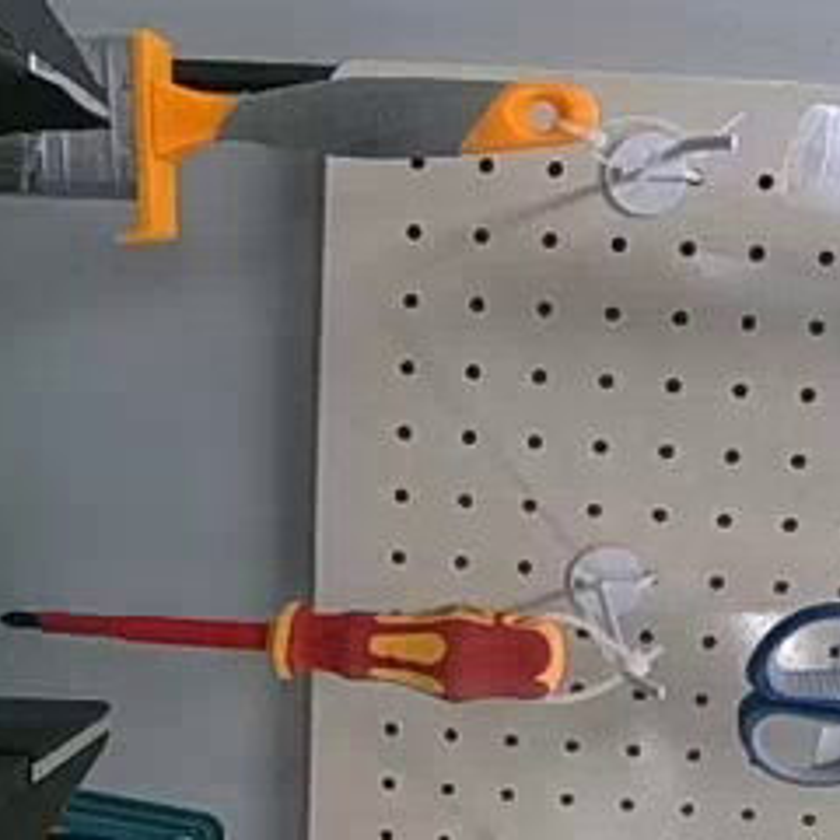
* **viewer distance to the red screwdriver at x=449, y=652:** 9.9 inches
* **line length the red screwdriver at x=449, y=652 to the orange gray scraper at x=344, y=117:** 6.9 inches
